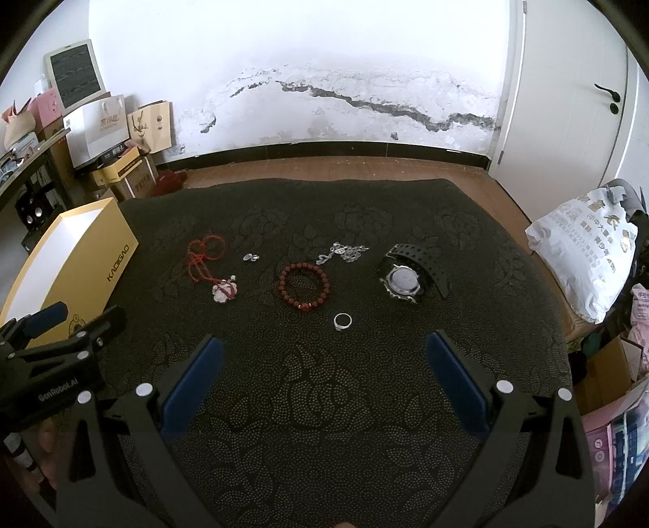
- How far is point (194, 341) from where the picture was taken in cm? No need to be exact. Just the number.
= 25
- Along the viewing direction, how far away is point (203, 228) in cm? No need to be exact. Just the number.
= 38
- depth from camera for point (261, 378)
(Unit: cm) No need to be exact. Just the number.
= 22
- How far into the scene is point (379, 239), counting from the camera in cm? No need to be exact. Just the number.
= 35
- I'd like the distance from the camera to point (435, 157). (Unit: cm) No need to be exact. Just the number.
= 149
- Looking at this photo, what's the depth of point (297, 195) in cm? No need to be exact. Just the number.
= 43
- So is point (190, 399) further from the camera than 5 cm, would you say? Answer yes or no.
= yes
